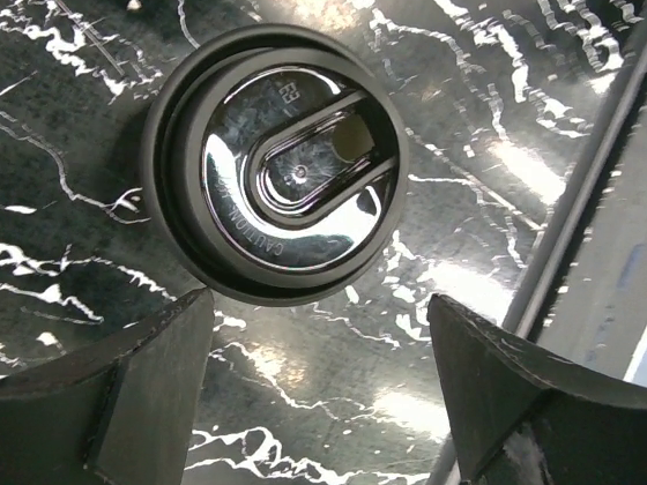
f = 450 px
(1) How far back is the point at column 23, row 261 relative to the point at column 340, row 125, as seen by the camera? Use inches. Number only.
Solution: 2.3
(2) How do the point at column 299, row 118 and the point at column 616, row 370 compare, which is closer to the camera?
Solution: point at column 299, row 118
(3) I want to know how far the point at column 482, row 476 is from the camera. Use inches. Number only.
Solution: 3.9
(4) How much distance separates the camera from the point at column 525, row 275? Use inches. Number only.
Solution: 12.8
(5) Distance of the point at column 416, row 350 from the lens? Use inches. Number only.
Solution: 11.5
